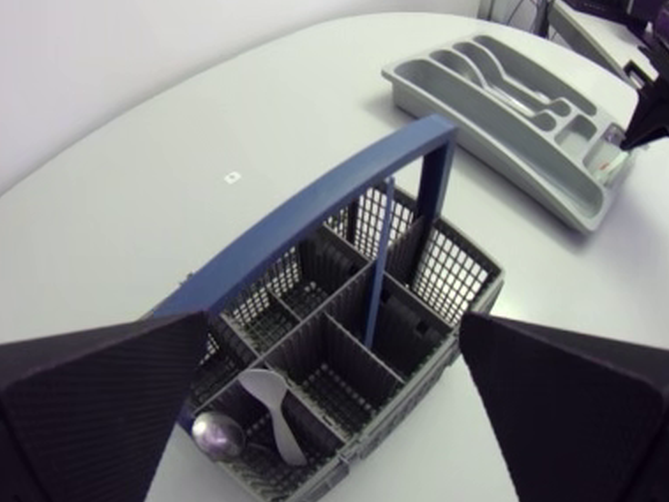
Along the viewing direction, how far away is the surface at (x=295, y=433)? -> It's about 0.27 metres away.
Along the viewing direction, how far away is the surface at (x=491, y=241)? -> It's about 0.43 metres away.
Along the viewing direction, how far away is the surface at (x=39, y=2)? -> It's about 0.35 metres away.
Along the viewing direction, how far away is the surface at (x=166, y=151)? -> It's about 0.50 metres away.
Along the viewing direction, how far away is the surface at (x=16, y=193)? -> It's about 0.46 metres away.
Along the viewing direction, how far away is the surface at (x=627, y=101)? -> It's about 0.64 metres away.
